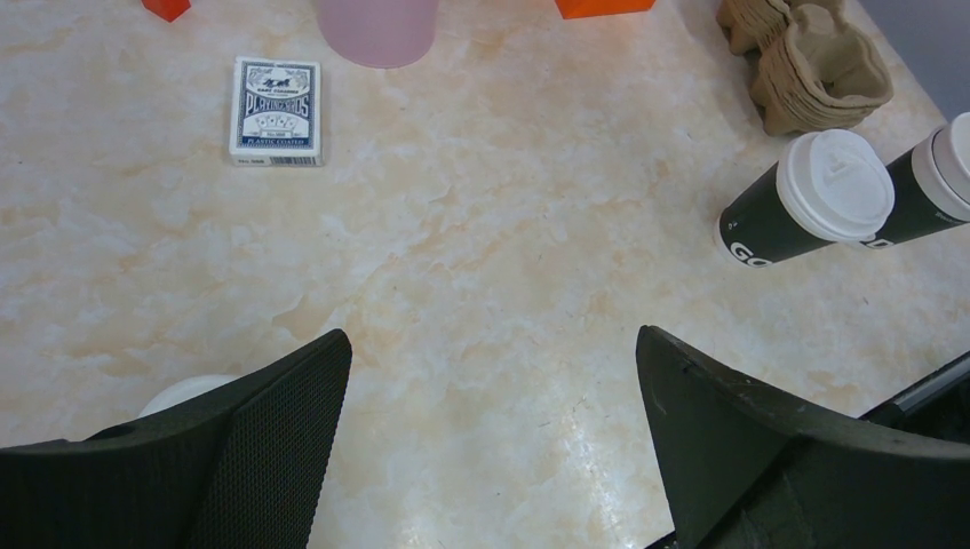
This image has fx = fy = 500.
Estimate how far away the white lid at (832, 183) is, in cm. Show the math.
Physical span ≈ 8.7 cm
Endpoints: (802, 137), (868, 237)
Span in the image = √((868 − 802)² + (237 − 137)²) = 120 px
Depth = focal length × physical span / span in the image = 500 × 8.7 / 120 = 36.2 cm
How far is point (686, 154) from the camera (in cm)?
49.1
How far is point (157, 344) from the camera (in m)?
0.328
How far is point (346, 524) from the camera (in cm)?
31.8
